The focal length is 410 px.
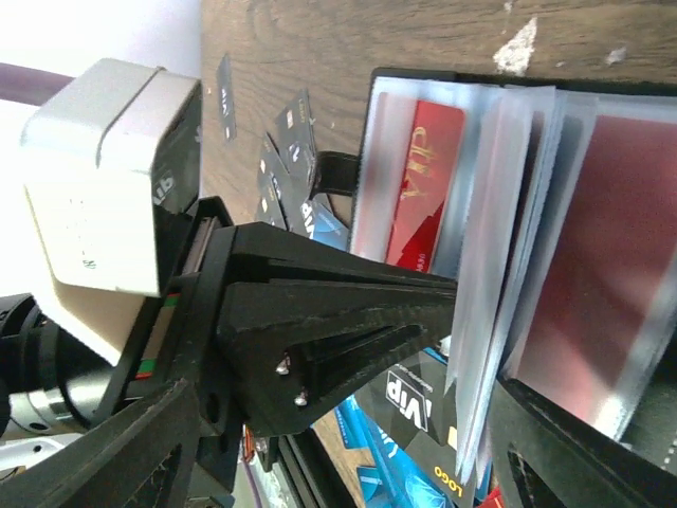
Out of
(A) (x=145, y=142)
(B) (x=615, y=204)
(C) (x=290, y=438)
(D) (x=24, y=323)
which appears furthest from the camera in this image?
(C) (x=290, y=438)

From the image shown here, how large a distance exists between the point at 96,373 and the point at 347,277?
8.7cm

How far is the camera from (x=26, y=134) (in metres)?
0.08

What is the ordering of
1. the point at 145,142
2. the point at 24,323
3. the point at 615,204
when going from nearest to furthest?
the point at 145,142, the point at 615,204, the point at 24,323

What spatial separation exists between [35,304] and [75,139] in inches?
4.17

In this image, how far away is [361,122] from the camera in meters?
0.21

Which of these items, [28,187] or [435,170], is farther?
[435,170]

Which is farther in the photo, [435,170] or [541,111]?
[435,170]

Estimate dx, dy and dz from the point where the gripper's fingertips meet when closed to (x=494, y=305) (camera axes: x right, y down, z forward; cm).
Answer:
(4.3, -2.0, 2.1)

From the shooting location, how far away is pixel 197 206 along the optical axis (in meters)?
0.16

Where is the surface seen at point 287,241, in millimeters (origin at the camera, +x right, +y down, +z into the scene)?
(-17, -4, 143)

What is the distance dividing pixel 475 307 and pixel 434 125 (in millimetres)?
66

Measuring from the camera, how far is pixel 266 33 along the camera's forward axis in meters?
0.31

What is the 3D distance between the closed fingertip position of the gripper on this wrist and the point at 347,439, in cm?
17.7

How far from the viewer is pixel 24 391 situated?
0.14 meters

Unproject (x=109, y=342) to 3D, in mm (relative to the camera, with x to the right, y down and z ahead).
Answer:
(-63, 25, 114)

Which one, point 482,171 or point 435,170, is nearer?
point 482,171

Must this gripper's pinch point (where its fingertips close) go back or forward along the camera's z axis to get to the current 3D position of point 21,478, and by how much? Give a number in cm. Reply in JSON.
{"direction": "back", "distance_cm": 4.0}

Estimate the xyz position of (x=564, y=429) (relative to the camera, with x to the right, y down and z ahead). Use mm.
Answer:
(39, 30, 69)

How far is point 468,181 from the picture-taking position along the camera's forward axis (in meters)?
0.14

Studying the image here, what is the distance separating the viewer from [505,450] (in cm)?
9.2

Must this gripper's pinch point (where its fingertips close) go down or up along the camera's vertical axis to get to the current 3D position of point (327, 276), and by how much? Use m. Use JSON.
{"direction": "up", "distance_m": 0.027}

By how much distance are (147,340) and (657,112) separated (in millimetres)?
142

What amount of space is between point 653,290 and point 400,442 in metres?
0.14

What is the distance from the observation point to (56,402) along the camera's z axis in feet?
0.44

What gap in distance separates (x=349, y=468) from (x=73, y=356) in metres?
0.19

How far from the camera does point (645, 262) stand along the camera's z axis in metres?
0.10
